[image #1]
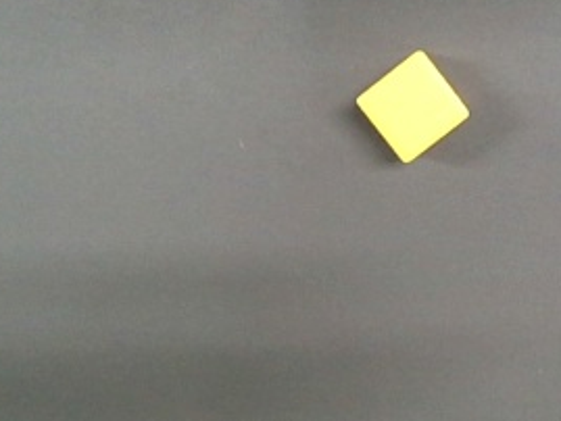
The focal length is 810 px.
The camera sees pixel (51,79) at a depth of 22.7 inches.
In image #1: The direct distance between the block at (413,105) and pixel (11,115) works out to 11.1 inches.
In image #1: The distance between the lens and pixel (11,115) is 23.0 inches.
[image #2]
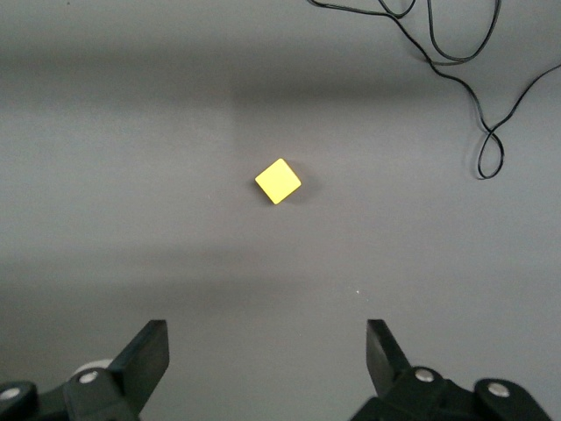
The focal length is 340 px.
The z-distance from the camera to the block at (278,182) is 19.9 inches.
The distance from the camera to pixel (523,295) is 22.4 inches.
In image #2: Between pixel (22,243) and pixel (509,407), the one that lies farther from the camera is pixel (22,243).
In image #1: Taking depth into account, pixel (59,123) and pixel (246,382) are 8.7 inches apart.
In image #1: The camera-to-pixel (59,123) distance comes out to 22.8 inches.
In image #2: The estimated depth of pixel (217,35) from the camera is 20.7 inches.
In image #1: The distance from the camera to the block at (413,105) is 19.0 inches.
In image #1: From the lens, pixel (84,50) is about 22.3 inches away.
